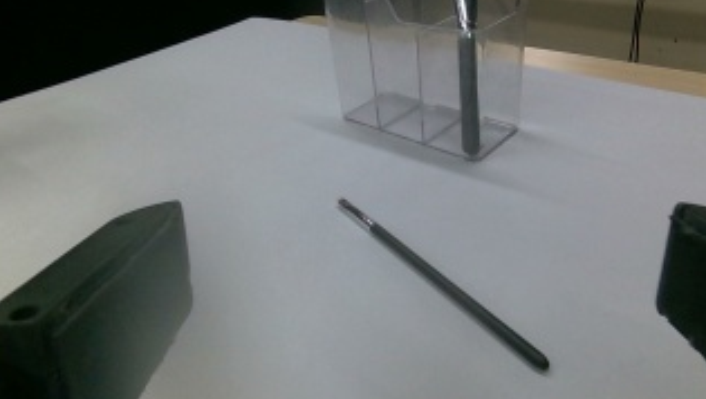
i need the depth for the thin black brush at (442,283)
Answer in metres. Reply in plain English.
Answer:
The camera is separated from the thin black brush at (442,283) by 0.224 metres.
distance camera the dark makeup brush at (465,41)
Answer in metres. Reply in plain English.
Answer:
The distance from the camera to the dark makeup brush at (465,41) is 0.265 metres.
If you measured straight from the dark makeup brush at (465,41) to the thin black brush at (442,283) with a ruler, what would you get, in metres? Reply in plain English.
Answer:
From the dark makeup brush at (465,41) to the thin black brush at (442,283) it is 0.135 metres.
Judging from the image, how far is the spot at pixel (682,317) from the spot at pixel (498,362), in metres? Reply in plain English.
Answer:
The vector from the spot at pixel (682,317) to the spot at pixel (498,362) has a length of 0.122 metres.
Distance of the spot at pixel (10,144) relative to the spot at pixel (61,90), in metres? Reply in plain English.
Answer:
In the real scene, the spot at pixel (61,90) and the spot at pixel (10,144) are separated by 0.125 metres, point to point.
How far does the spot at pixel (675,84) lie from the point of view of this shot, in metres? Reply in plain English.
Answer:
The photo places the spot at pixel (675,84) at a depth of 0.409 metres.
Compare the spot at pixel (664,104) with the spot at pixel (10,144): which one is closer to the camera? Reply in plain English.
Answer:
Of the spot at pixel (664,104) and the spot at pixel (10,144), the one in front from the camera's view is the spot at pixel (664,104).
